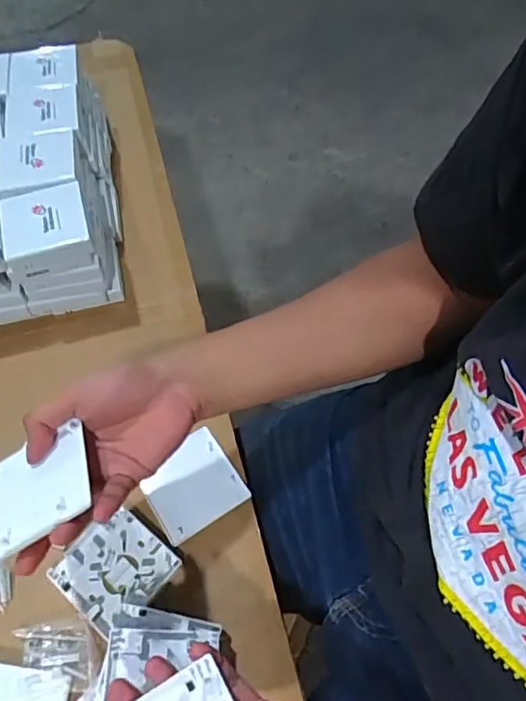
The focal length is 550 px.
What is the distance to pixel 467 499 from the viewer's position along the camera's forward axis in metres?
0.343

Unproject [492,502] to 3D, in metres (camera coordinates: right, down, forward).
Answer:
(0.129, 0.086, 0.323)

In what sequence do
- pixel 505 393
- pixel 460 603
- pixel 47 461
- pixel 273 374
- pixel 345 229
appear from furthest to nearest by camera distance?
pixel 345 229 > pixel 273 374 > pixel 47 461 > pixel 460 603 > pixel 505 393

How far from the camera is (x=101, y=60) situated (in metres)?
0.865

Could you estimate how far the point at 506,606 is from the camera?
31.5 cm

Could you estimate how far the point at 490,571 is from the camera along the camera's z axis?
0.324 metres

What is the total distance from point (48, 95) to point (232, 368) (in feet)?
1.477

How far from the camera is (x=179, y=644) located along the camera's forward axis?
1.415ft

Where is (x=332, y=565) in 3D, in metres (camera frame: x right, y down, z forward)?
(0.056, 0.175, 0.457)

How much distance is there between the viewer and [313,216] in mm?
1594

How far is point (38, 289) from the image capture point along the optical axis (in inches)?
22.87

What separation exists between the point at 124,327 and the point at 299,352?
0.271 m

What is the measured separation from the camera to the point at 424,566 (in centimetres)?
36.3

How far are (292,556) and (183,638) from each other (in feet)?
0.399

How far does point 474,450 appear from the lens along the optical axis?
1.134 ft

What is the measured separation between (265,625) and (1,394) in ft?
1.174

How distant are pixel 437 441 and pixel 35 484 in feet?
0.917

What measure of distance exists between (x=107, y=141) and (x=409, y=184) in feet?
3.983

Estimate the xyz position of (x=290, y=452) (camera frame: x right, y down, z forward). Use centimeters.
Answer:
(2.6, 10.1, 55.1)

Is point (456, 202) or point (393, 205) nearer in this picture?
point (456, 202)

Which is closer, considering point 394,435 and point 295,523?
point 394,435

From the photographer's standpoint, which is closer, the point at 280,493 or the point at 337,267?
the point at 280,493

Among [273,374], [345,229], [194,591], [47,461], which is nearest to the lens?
[47,461]
